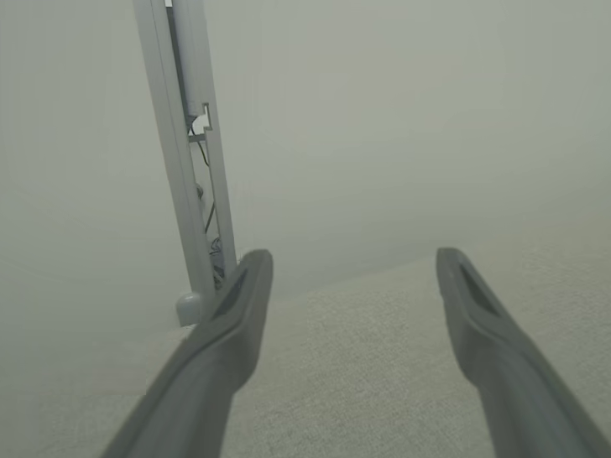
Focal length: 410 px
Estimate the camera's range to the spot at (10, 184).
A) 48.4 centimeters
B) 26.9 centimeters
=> A
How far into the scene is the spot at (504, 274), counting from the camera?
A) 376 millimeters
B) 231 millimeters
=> A
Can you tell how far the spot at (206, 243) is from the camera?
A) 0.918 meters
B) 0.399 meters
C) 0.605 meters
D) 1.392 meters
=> C
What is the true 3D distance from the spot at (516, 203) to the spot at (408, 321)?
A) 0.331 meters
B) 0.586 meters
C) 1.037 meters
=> B
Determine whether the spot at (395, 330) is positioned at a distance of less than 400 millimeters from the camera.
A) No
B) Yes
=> B
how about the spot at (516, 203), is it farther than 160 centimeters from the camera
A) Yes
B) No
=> B
